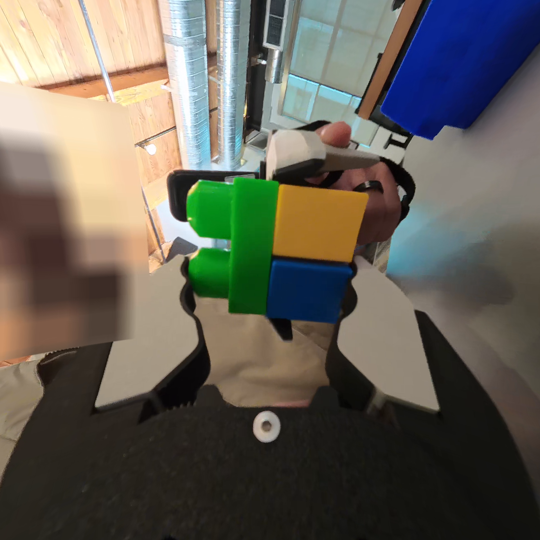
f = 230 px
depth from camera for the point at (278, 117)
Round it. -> The camera is 189 inches from the point at (278, 117).
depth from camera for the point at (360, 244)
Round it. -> The camera is 8 inches from the point at (360, 244).
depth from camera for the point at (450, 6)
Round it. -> The camera is 8 inches from the point at (450, 6).
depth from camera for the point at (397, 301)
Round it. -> The camera is 3 inches from the point at (397, 301).
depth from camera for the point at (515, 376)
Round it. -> The camera is 4 inches from the point at (515, 376).
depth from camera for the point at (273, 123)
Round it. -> The camera is 190 inches from the point at (273, 123).
